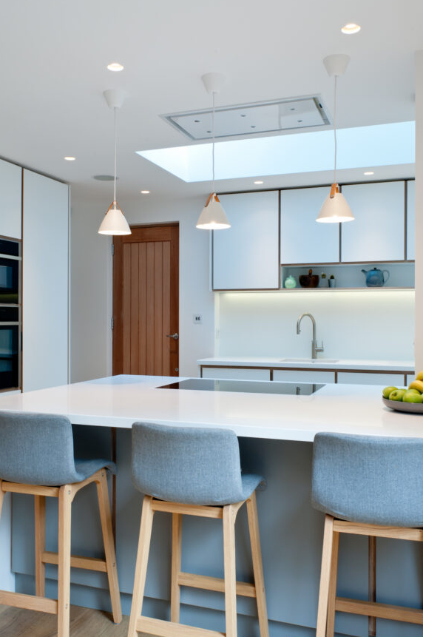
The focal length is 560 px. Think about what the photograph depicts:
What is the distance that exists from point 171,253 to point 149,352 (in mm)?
1045

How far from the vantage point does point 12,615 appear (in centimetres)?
248

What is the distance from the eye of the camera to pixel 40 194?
467 centimetres

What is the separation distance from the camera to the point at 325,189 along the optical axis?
494 centimetres

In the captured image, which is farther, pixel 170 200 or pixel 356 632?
pixel 170 200

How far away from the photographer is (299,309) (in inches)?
214

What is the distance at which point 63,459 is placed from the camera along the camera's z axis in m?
2.05

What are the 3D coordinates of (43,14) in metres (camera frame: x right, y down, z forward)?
(-0.68, -1.22, 2.26)

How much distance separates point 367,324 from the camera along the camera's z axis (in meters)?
5.19

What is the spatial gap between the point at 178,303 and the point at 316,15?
3.68m

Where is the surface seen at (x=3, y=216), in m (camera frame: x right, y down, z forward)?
(-1.56, -0.77, 4.21)

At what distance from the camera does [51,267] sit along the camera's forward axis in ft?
15.8

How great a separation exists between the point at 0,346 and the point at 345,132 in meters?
3.19

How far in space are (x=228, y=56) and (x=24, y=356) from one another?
2.87 m

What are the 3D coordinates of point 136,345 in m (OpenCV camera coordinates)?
(-0.78, 0.28, 5.86)

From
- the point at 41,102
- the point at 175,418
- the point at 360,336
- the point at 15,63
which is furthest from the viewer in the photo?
the point at 360,336

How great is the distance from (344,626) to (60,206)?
13.1ft

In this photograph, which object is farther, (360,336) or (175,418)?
(360,336)

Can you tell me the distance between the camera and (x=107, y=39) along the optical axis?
8.06ft

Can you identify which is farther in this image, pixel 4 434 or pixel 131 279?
pixel 131 279

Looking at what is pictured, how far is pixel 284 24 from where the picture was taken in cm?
234

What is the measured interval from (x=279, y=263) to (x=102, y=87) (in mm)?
2552

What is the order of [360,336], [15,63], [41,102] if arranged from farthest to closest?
[360,336]
[41,102]
[15,63]
